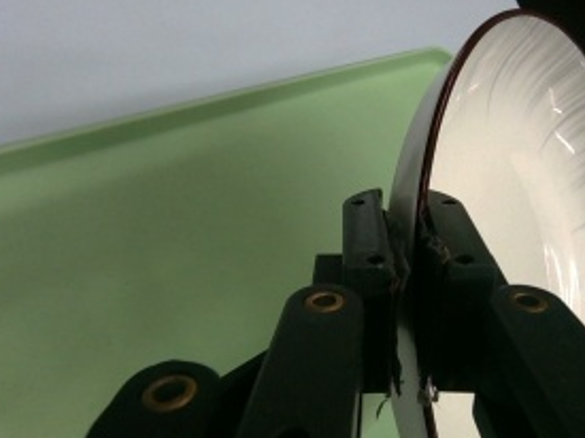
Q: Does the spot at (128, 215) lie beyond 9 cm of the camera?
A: yes
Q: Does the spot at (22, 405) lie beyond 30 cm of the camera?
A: no
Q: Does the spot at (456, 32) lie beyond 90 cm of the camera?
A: no
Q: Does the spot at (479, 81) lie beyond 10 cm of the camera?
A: yes
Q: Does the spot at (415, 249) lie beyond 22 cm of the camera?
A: no
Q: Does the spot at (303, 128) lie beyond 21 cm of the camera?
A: yes
